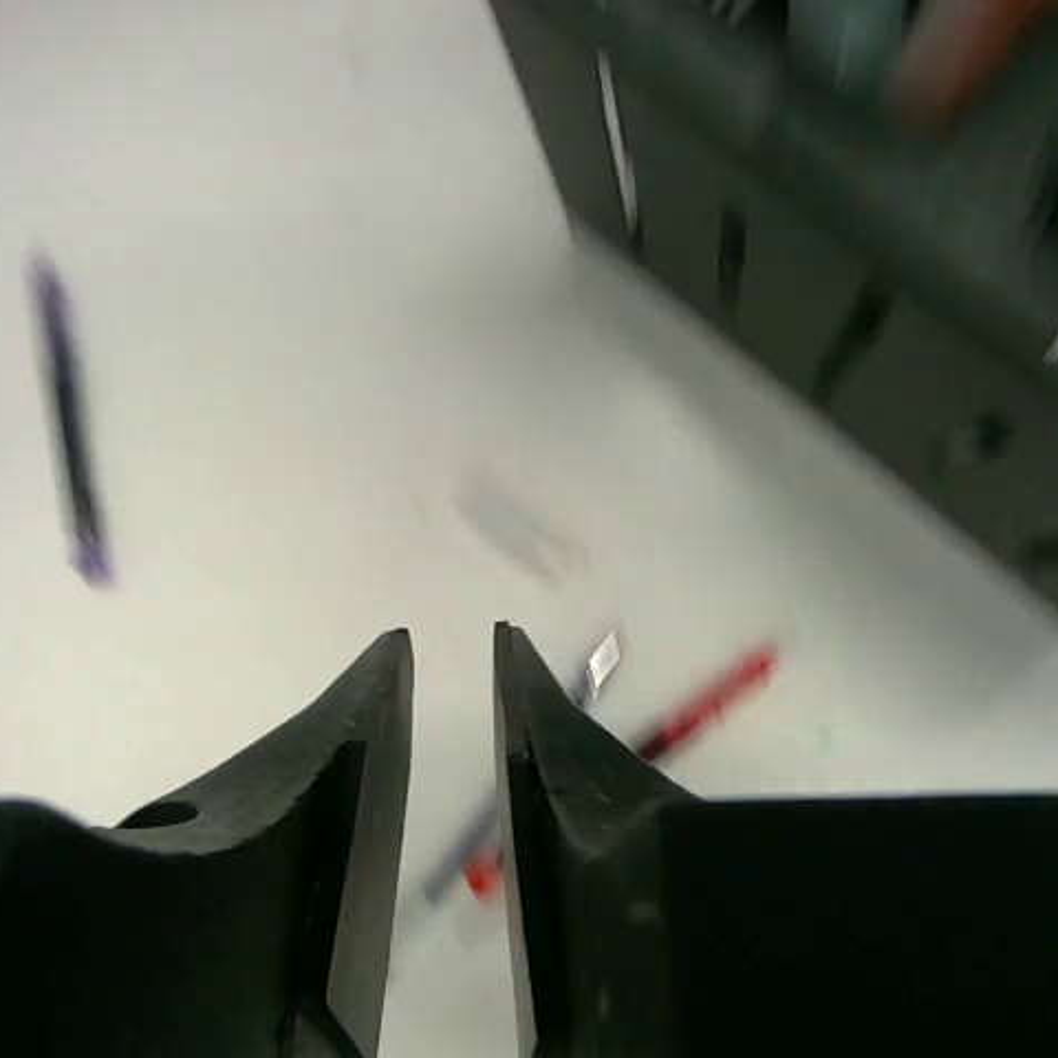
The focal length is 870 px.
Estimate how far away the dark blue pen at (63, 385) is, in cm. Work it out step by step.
Physical span ≈ 12.4 cm
Edge pixels: (44, 258), (94, 583)
Apparent span = √((94 − 44)² + (583 − 258)²) = 329 px
Distance = focal length × physical span ÷ apparent span = 870 × 12.4 ÷ 329 = 32.8 cm
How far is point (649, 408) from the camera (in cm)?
26.7
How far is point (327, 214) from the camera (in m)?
0.30
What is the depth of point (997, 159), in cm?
13.2
